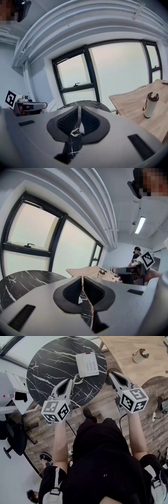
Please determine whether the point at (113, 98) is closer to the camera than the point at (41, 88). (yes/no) yes
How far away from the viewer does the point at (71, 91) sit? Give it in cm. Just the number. 119.1
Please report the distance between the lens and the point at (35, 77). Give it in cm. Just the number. 98.6
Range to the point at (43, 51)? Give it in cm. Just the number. 80.9
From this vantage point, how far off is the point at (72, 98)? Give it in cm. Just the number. 127.0
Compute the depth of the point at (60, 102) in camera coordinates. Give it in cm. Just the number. 115.7
